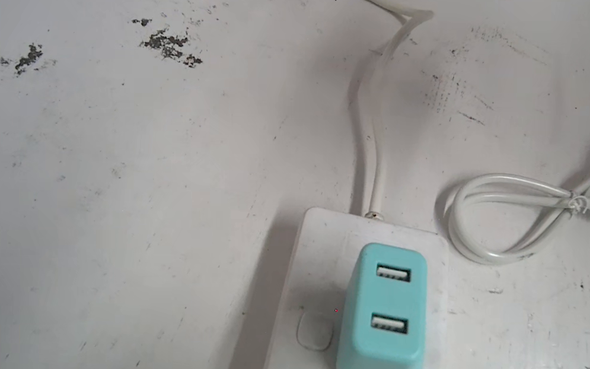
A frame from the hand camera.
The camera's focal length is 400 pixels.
Camera distance of the point at 251,240?
a. 15.3 centimeters
b. 34.6 centimeters
c. 10.2 centimeters
d. 23.0 centimeters
Answer: d
How much more remote from the camera is the point at 450,116 than the point at 93,255?
a. 25.5 centimeters
b. 6.3 centimeters
c. 12.7 centimeters
Answer: b
Depth to the point at 207,126, please.
a. 44.5 centimeters
b. 27.6 centimeters
Answer: b
